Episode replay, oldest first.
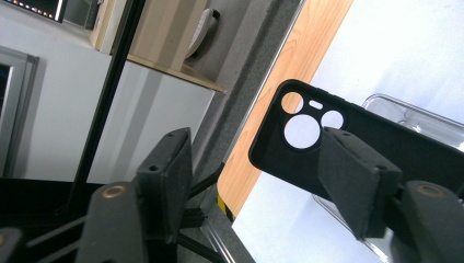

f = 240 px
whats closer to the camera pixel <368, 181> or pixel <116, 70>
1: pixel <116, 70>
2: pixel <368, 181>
2

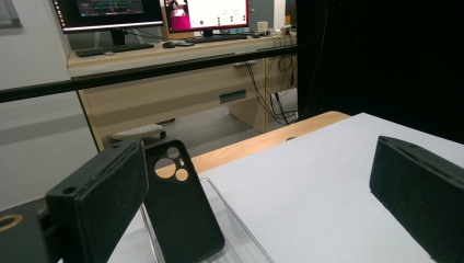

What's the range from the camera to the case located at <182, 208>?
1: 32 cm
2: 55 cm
1

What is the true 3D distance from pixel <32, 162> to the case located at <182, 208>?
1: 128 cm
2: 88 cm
1

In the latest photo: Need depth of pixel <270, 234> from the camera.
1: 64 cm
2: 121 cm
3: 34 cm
3

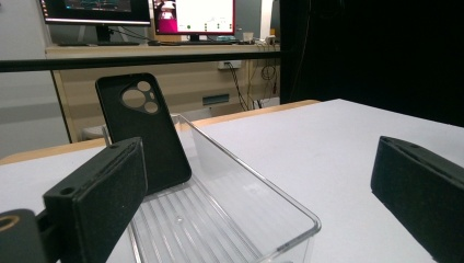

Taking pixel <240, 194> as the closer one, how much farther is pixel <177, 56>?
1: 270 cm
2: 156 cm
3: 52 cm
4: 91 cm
4

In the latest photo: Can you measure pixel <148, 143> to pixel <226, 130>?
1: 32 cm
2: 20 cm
2

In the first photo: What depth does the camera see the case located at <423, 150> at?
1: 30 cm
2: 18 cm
2

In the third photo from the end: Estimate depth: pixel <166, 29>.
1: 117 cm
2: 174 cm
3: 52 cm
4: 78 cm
1

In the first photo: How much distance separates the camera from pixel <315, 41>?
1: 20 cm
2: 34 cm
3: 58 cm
2

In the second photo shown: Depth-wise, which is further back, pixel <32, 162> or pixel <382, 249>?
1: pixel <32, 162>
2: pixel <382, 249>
1

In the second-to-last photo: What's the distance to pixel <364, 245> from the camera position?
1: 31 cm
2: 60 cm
1

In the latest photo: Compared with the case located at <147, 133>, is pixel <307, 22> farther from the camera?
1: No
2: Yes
2

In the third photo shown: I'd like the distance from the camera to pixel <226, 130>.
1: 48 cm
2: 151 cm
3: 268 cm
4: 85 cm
1

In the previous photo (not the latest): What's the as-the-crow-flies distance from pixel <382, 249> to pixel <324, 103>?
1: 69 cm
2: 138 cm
2

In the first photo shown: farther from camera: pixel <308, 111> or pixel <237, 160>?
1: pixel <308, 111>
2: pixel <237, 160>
2

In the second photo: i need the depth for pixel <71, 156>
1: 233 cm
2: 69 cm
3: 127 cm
3

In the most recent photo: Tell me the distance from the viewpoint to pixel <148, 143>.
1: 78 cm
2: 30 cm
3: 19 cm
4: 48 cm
2

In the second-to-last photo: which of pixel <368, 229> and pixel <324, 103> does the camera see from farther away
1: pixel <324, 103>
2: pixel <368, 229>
1

